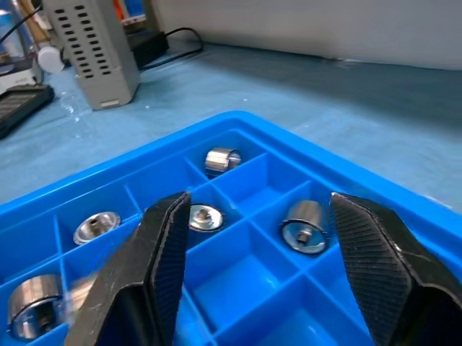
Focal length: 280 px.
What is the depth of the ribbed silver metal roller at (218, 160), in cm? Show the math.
Real span ≈ 3.2 cm
Endpoints: (205, 167), (237, 151)
Span in the image = √((237 - 205)² + (167 - 151)²) = 36 px
Depth = focal length · real span / span in the image = 280 · 3.2 / 36 = 24.9 cm
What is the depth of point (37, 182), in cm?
32.9
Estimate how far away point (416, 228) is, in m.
0.146
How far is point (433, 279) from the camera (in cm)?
6.0
